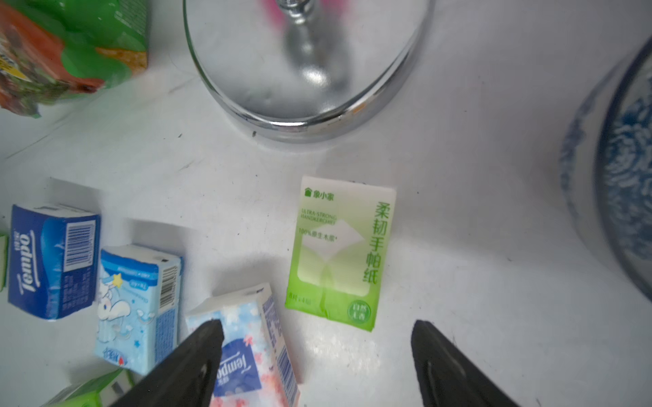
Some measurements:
Answer up or down. In the frame, which way is the green-white packet at (339,253) from the pink packet at (246,352)?
Answer:
up
Looking at this shot, is the green-white packet at (339,253) on the right side of the fingertips? (Y/N)
Answer:
Y.
Relative to the chrome stand at (304,105), where is the pink packet at (246,352) along the camera's left/right, up/down and forward/back axes? Measure in cm. A rough figure will do. Use signs: + is right and up and forward.
Answer:
(-4, -14, 1)
